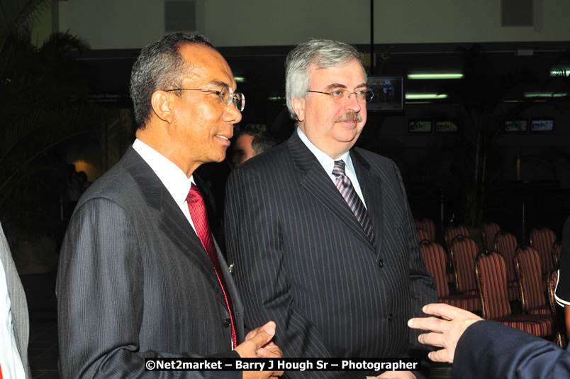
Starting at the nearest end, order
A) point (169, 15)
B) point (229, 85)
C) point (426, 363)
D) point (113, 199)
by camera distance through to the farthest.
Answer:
1. point (113, 199)
2. point (229, 85)
3. point (426, 363)
4. point (169, 15)

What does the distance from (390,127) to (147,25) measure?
514 inches

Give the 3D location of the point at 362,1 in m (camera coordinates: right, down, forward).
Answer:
(1.31, -3.16, 9.53)

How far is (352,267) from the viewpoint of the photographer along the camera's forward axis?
71.9 inches

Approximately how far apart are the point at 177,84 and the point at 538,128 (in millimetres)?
20888

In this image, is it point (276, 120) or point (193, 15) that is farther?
point (276, 120)

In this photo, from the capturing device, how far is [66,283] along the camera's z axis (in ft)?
3.85

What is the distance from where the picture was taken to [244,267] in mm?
1809

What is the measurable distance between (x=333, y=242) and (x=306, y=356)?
371 millimetres

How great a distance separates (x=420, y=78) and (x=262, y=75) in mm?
4231

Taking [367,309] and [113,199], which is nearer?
[113,199]

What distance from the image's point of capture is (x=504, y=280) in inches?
184

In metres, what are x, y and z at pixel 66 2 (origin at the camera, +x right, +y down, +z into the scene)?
(-3.62, -3.10, 9.39)

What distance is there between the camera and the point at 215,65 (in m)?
1.54

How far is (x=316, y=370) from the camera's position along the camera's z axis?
173cm

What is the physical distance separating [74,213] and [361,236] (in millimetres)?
953

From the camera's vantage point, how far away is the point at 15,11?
19.5 feet

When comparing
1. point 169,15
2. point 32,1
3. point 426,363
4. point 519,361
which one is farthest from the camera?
point 169,15

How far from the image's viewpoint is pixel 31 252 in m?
9.62

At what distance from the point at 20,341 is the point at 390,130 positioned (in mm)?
20385

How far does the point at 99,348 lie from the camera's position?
113cm

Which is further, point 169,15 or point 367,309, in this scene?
point 169,15

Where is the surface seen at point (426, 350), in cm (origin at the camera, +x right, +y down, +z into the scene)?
(49, 56, 197)
